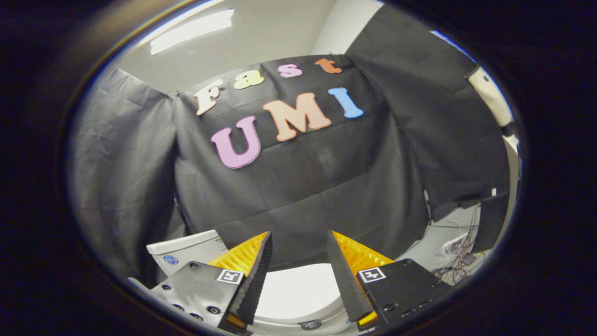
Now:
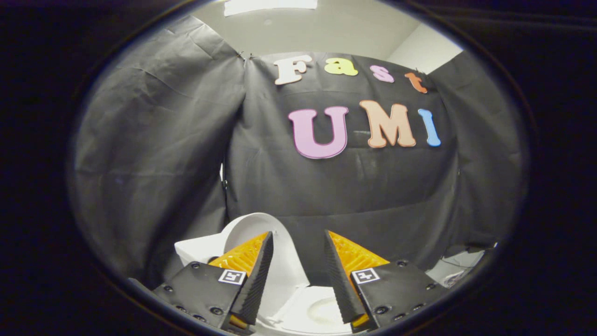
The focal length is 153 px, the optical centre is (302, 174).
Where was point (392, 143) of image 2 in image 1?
[303, 130]
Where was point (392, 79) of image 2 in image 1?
[299, 72]
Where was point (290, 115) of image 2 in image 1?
[212, 138]
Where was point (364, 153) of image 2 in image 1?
[280, 148]
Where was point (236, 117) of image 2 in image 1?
[173, 153]
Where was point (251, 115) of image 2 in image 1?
[186, 147]
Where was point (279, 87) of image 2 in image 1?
[200, 116]
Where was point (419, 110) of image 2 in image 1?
[329, 90]
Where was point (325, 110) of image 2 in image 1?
[237, 124]
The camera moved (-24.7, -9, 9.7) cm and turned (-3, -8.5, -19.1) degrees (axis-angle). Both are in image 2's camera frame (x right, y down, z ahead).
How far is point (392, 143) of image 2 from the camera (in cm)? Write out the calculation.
Match in image 1: (303, 130)
Lens distortion: too large to triangulate
Depth ≈ 68.2 cm
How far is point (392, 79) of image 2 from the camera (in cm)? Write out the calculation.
Match in image 1: (299, 72)
Lens distortion: too large to triangulate
Depth ≈ 74.1 cm
